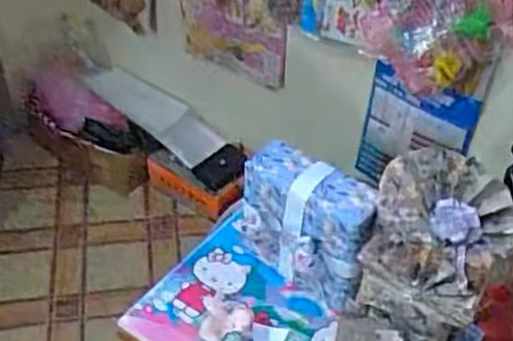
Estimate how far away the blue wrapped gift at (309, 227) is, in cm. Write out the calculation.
Edges: (243, 172), (369, 235)
Physical size ≈ 22.1 cm
Apparent size = sqrt((369 - 243)^2 + (235 - 172)^2) = 141 px
Focal length ≈ 690 px
Depth = focal length * physical size / apparent size = 690 * 22.1 / 141 = 108.1 cm
